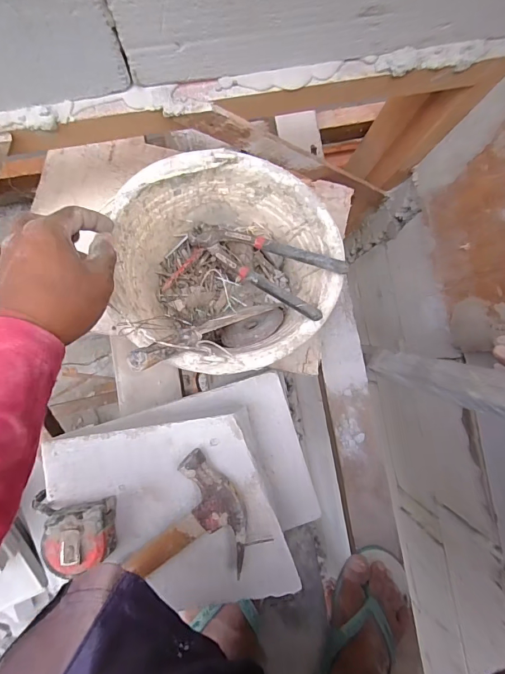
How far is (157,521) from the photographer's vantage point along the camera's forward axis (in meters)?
0.42

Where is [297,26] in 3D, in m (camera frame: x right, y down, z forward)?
(0.039, -0.268, 0.335)

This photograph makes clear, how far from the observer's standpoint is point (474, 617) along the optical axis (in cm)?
75.1

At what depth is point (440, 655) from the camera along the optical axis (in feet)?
3.11

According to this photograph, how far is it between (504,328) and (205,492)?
0.43m

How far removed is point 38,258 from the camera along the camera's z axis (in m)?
0.28

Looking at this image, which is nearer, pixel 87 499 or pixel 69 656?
pixel 69 656

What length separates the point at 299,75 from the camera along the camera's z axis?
1.248ft

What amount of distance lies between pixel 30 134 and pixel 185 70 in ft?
0.53

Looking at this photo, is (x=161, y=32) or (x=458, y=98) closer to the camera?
(x=161, y=32)

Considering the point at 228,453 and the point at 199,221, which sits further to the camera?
the point at 199,221

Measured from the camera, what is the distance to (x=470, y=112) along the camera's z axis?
486 mm

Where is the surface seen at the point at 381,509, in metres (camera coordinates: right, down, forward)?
(0.197, 0.264, 0.595)

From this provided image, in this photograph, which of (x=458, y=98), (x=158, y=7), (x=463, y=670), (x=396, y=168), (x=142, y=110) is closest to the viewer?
(x=158, y=7)

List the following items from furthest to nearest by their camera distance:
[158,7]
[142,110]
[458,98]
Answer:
[458,98] → [142,110] → [158,7]

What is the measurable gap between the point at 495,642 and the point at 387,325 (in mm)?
611

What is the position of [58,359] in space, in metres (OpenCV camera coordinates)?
(-0.137, 0.016, 0.275)

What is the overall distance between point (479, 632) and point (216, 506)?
70.3cm

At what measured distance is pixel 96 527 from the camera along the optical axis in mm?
389

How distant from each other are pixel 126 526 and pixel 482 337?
0.52 metres

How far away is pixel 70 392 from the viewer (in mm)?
2392

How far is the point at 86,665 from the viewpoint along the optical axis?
190mm

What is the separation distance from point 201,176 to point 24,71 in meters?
0.18
